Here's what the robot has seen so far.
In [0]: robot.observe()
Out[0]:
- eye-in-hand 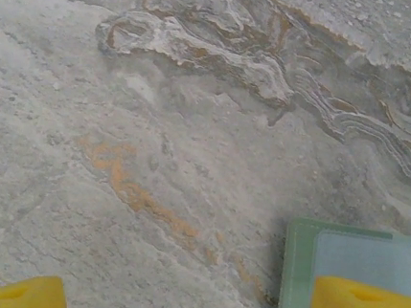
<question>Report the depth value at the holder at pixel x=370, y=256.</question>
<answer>19.2 centimeters.</answer>
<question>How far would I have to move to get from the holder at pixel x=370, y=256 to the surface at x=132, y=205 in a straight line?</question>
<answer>12.1 centimeters.</answer>
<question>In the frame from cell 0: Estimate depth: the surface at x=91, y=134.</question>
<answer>17.5 centimeters.</answer>
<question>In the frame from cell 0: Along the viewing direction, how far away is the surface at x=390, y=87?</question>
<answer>21.3 centimeters.</answer>
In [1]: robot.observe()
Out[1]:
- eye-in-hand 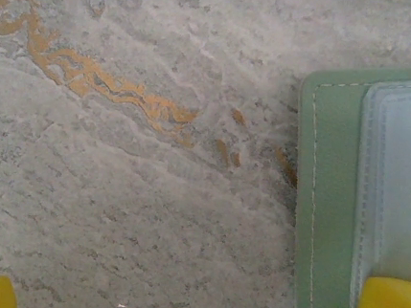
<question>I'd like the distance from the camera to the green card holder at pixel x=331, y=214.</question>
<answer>9.0 centimeters.</answer>
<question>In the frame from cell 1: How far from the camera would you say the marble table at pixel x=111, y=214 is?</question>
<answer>10.0 centimeters.</answer>
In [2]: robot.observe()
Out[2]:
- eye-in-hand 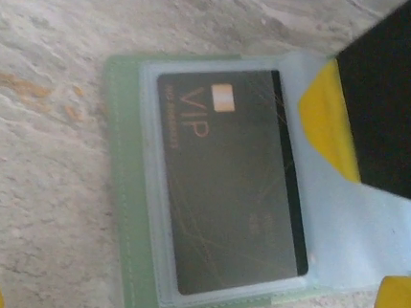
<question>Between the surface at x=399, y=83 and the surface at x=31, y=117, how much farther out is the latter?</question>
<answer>5.3 centimeters.</answer>
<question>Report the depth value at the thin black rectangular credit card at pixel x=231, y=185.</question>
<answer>15.0 centimeters.</answer>
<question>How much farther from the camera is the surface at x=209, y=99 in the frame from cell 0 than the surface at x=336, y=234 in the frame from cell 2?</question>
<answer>3.1 centimeters.</answer>
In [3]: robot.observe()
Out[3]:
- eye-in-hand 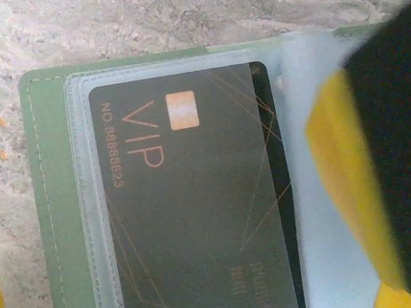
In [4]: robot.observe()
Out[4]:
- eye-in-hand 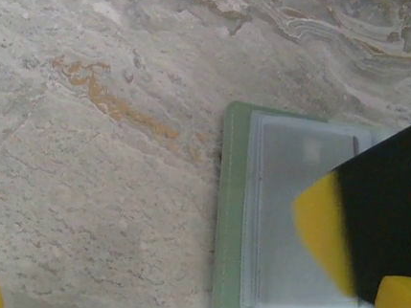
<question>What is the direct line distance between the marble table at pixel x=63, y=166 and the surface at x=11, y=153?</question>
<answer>2.4 centimeters.</answer>
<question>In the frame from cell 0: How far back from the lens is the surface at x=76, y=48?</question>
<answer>18.1 centimeters.</answer>
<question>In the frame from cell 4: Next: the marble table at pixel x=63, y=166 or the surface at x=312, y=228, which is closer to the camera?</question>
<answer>The surface at x=312, y=228.</answer>
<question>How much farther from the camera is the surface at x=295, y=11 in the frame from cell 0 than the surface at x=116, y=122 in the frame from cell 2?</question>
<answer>6.2 centimeters.</answer>
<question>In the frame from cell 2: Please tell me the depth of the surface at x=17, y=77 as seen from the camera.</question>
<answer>14.5 centimeters.</answer>
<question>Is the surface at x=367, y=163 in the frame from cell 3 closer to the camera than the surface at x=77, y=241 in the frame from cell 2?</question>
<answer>Yes.</answer>
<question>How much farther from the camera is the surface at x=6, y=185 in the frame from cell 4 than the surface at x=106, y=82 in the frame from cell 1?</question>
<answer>6.5 centimeters.</answer>
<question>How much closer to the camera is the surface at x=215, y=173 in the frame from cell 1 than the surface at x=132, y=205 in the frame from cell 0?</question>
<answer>7.6 centimeters.</answer>
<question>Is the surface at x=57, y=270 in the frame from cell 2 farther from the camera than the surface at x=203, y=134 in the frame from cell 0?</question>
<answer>No.</answer>
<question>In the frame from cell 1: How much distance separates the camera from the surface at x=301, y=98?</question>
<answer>9.2 centimeters.</answer>
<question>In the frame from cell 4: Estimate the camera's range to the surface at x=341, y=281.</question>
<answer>10.6 centimeters.</answer>
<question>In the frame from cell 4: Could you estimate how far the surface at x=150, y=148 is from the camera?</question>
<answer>18.2 centimeters.</answer>
